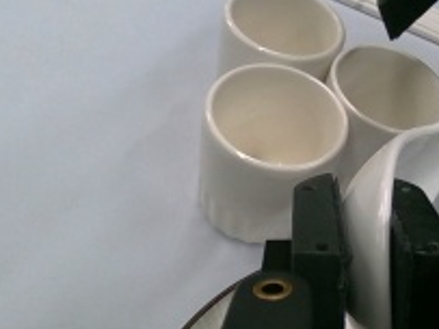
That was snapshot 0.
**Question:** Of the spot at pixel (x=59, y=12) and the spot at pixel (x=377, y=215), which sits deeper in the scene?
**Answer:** the spot at pixel (x=59, y=12)

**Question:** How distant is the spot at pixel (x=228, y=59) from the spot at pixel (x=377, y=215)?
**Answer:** about 17.3cm

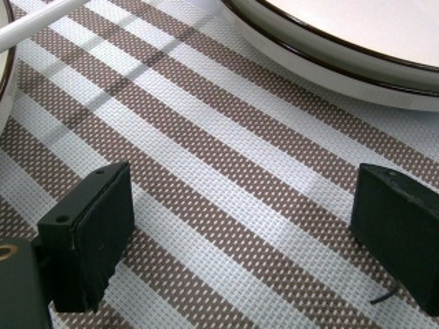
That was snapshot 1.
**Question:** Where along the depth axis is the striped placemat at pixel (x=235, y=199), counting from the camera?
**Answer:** about 10.6cm

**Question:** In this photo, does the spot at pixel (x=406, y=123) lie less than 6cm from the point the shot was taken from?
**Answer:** no

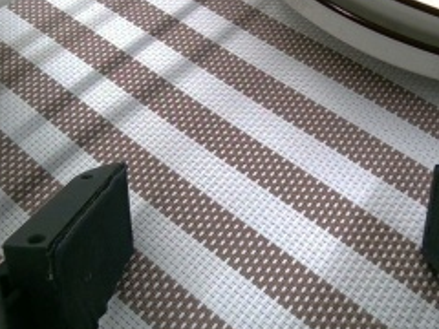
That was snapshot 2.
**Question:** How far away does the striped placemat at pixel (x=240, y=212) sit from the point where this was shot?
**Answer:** about 10.5cm

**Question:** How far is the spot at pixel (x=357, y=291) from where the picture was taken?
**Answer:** about 9.4cm

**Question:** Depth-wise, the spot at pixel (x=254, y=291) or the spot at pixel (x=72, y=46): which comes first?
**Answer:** the spot at pixel (x=254, y=291)

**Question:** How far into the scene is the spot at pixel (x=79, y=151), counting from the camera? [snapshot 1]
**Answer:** about 11.4cm

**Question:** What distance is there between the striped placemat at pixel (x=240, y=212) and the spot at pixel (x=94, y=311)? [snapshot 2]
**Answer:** about 4.7cm

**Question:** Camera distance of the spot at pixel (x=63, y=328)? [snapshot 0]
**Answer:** about 20.7cm

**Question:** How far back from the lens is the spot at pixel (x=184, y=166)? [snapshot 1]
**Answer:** about 11.2cm

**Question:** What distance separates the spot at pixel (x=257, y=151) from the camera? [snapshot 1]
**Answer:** about 11.6cm

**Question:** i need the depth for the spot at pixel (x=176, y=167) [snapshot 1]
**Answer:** about 11.1cm

